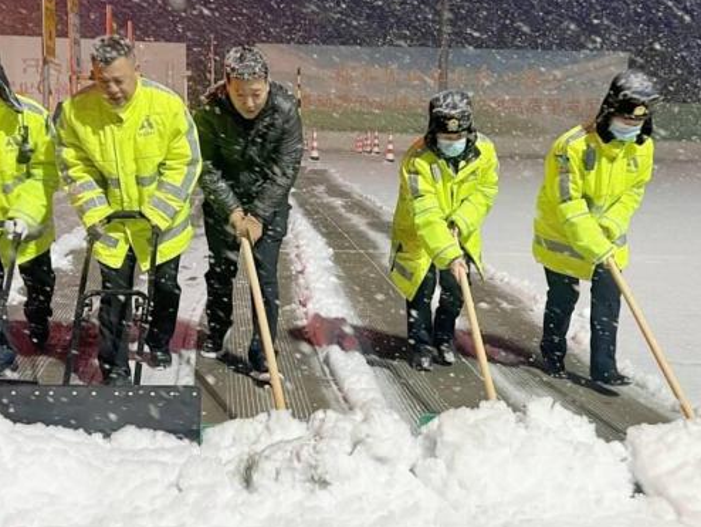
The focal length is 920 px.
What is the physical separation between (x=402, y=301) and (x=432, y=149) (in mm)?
2317

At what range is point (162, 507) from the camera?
10.2 feet

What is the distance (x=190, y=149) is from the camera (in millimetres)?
4347

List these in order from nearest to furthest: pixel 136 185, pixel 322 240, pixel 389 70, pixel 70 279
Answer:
1. pixel 136 185
2. pixel 70 279
3. pixel 322 240
4. pixel 389 70

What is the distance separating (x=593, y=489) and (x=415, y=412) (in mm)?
1256

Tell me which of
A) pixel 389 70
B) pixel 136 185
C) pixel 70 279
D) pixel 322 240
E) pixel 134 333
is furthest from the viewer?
pixel 389 70

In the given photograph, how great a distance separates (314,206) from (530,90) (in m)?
18.7

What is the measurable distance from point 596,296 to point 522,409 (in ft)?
2.71

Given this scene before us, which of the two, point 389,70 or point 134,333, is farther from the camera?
point 389,70

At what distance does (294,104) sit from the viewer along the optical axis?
4.61 metres

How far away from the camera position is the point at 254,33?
31129mm

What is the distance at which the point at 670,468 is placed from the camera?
3288 millimetres

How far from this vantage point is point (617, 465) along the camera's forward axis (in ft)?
11.0

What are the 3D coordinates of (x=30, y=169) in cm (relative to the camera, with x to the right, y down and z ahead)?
(-153, -45, 442)

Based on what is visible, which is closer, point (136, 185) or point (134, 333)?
point (136, 185)

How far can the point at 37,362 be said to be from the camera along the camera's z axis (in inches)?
195

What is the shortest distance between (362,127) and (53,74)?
978 centimetres

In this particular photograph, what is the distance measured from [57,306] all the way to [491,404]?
149 inches

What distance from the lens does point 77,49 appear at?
22.3 m

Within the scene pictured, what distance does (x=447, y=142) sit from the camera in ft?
15.5

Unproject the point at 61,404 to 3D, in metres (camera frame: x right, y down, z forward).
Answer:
(-1.08, 0.53, 3.47)

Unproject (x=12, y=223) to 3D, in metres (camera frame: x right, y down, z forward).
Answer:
(-1.53, -0.18, 4.19)
